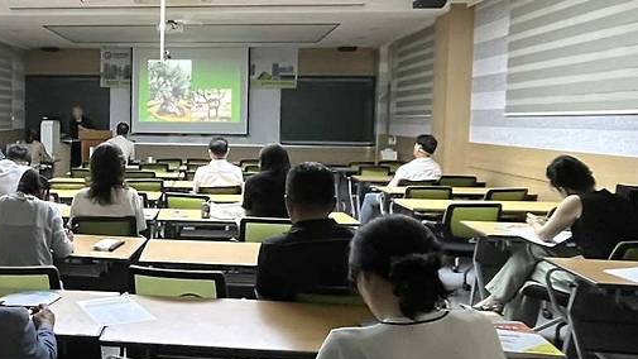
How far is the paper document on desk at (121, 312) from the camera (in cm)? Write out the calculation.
Endpoints: (78, 302), (155, 318)
True span: about 28.8 cm
Span in pixels = sqrt((155 - 78)^2 + (318 - 302)^2) = 79 px
Focal length: about 720 px
Depth = focal length * true span / span in pixels = 720 * 28.8 / 79 = 262.5 cm
